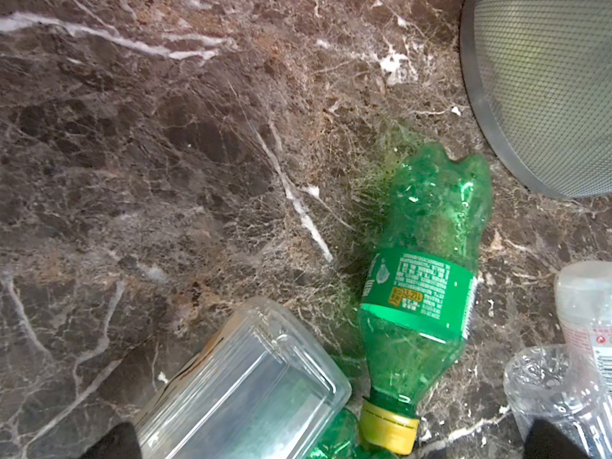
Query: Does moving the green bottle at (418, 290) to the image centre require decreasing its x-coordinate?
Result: Yes
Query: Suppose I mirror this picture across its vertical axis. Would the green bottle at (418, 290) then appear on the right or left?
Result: Left
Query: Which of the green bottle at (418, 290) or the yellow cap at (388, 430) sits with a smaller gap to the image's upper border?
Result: The green bottle
